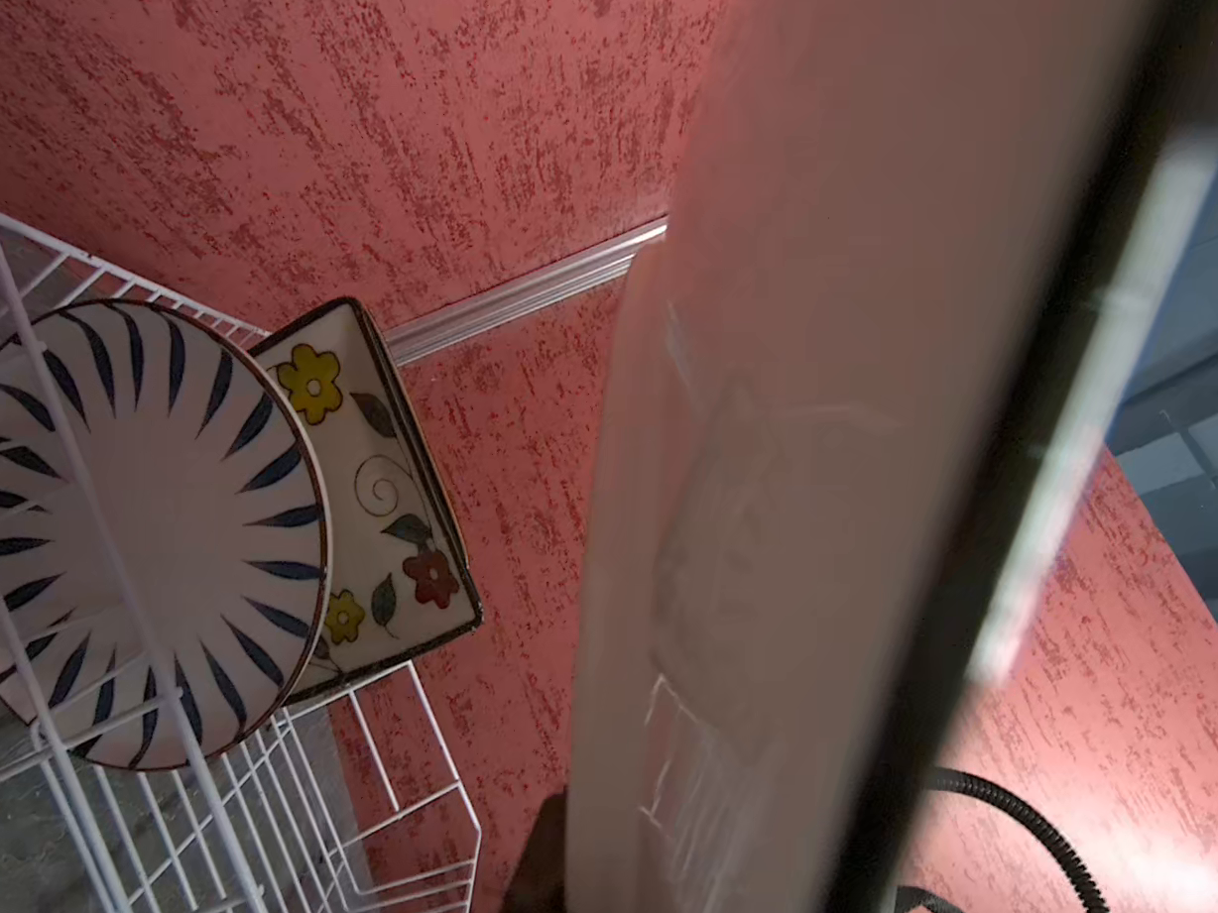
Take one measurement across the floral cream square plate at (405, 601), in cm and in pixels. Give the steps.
True size ≈ 21.7 cm
Edge pixels: (284, 328), (390, 666)
Size in pixels = √((390 - 284)² + (666 - 328)²) = 354 px
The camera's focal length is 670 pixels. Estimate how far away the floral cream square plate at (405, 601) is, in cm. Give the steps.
Depth = focal length × true size / size in pixels = 670 × 21.7 / 354 = 41.1 cm
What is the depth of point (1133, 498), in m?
0.803
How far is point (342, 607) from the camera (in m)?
0.445
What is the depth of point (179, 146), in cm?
49.3
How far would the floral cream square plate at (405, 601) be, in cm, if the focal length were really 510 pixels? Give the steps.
Depth = focal length × true size / size in pixels = 510 × 21.7 / 354 = 31.3 cm
